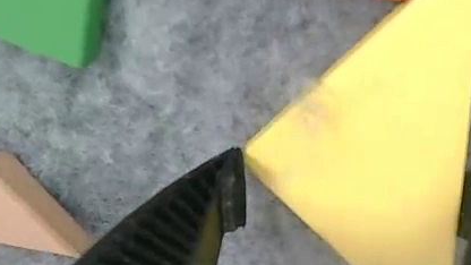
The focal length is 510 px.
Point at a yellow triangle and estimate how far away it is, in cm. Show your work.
Location: (362, 156)
Endpoints: (274, 119), (467, 140)
Size in pixels = sqrt((467 - 274)**2 + (140 - 119)**2) = 194 px
True size ~ 4.0 cm
Depth = focal length * true size / size in pixels = 510 * 4.0 / 194 = 10.5 cm
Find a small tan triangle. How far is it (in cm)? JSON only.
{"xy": [3, 207], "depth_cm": 13.1}
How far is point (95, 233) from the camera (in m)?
0.14
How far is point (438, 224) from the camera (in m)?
0.11
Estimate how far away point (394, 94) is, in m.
0.10
